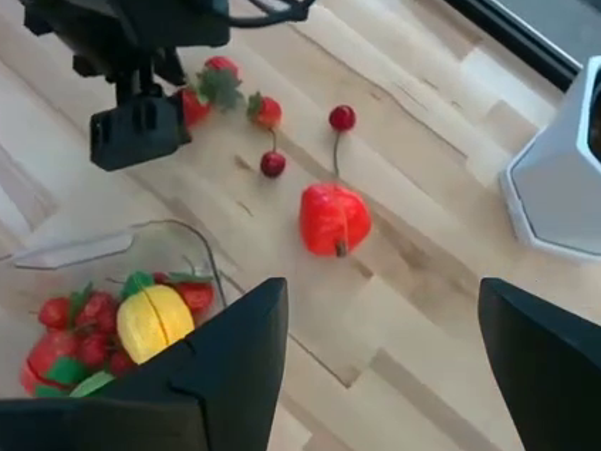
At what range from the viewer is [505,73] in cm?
45.1

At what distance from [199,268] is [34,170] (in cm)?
17.0

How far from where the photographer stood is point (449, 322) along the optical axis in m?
0.39

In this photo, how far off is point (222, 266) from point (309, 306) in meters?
0.08

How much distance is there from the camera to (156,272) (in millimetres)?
403

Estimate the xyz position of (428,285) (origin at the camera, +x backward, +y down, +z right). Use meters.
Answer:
(-0.399, 0.053, 0.113)

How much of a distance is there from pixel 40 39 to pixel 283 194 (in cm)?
27.7

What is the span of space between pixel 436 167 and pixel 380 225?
0.08 metres

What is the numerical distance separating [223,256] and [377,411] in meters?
0.18

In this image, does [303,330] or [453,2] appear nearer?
[303,330]

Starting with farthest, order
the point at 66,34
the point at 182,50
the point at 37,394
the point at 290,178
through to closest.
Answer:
the point at 182,50
the point at 290,178
the point at 37,394
the point at 66,34

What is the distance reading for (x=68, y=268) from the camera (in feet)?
1.33

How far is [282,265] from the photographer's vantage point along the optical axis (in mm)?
405

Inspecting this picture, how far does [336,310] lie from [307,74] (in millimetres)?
228

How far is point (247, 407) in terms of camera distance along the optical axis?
76 mm

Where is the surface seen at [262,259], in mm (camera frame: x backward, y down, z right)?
(-406, 29, -32)

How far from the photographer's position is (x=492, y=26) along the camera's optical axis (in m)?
0.46

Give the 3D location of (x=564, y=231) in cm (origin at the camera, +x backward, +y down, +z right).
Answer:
(-34.9, 0.5, 21.2)

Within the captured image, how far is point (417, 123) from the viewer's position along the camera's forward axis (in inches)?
17.24

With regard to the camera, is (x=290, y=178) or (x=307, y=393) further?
(x=290, y=178)

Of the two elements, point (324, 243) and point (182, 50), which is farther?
point (182, 50)

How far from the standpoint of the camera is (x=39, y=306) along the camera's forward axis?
0.40 m

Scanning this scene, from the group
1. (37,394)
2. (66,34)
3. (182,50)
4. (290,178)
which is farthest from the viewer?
(182,50)
